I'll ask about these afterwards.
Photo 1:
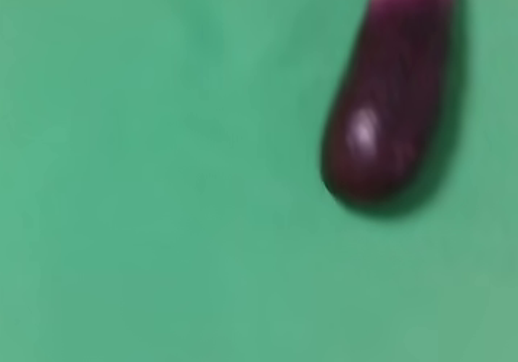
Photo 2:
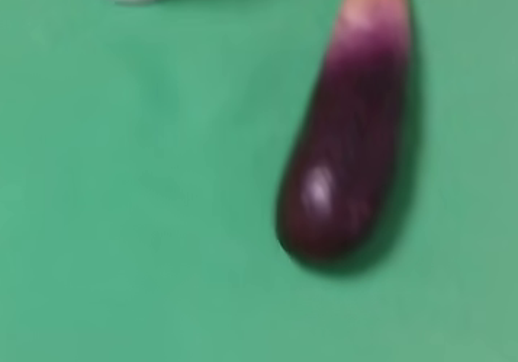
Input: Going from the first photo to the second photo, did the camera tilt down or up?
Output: up
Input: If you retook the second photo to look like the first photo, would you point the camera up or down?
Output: down
